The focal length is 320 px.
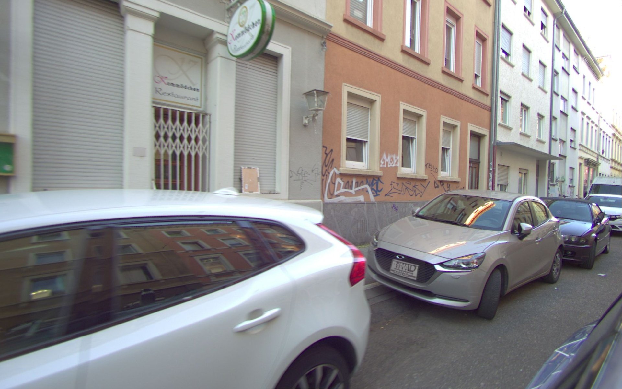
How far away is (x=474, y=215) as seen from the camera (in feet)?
18.7

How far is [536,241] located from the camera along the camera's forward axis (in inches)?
181

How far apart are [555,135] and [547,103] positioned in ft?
7.22

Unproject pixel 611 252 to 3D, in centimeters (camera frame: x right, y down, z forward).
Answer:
(770, 151, 813)

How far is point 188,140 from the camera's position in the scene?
20.5ft

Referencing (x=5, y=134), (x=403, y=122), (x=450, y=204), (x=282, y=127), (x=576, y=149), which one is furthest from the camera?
(x=576, y=149)

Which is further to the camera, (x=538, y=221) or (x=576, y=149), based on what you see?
(x=576, y=149)

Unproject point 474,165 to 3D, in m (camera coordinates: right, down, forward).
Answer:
(6.40, -0.93, 12.27)

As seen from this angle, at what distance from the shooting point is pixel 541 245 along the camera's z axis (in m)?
4.68

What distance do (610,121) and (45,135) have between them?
1760 inches

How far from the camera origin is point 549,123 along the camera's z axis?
18216 mm

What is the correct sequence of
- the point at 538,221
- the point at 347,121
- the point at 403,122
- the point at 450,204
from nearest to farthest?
1. the point at 538,221
2. the point at 450,204
3. the point at 347,121
4. the point at 403,122

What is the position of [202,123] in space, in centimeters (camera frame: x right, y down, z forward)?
(-188, -118, 579)

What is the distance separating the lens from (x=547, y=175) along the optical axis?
18307 millimetres

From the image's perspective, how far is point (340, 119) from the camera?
23.6 ft

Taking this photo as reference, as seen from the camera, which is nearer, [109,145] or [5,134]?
[5,134]

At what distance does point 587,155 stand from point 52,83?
3247 cm

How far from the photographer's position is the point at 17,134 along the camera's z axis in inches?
145

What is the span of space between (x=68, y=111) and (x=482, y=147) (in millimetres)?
13092

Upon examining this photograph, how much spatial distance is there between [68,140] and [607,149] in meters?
42.8

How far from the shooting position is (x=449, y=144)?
11.0 meters

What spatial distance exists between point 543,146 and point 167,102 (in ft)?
64.1
